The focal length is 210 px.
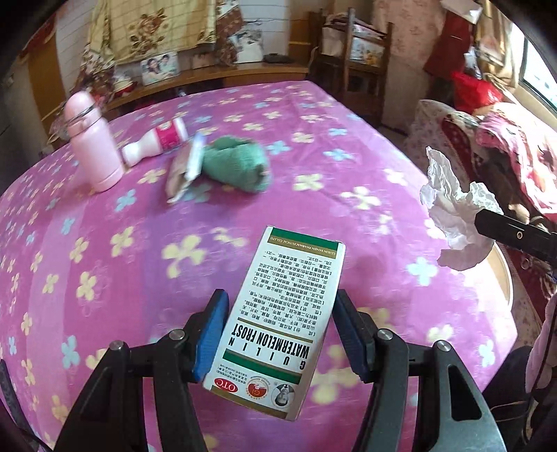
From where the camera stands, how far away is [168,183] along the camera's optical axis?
231 mm

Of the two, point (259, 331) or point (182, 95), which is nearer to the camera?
point (259, 331)

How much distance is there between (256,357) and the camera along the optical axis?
0.305 ft

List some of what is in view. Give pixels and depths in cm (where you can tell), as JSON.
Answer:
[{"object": "purple flowered tablecloth", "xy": [139, 264], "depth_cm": 18.8}, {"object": "floral sofa", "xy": [504, 145]}, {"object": "green cloth", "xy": [236, 166], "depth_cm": 22.2}, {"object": "pink bottle", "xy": [92, 139]}, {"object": "flat packet", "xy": [186, 171], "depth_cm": 21.4}]

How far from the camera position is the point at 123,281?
0.175m

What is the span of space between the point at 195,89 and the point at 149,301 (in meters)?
1.438

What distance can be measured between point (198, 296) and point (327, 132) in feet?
1.153

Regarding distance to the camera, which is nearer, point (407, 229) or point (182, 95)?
point (407, 229)

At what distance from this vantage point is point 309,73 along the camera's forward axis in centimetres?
129.1

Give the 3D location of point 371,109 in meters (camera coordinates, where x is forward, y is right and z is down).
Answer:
(1.180, 0.651, -0.902)

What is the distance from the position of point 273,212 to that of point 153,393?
217 millimetres

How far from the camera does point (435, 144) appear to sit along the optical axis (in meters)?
0.660

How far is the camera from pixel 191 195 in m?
0.246

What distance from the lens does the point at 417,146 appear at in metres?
0.779

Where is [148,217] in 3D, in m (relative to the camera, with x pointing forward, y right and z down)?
(0.225, -0.157, -0.026)

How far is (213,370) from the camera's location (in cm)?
9.0

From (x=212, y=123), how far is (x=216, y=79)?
1.032m

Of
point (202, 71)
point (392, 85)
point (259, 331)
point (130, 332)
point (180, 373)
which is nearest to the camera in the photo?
point (180, 373)
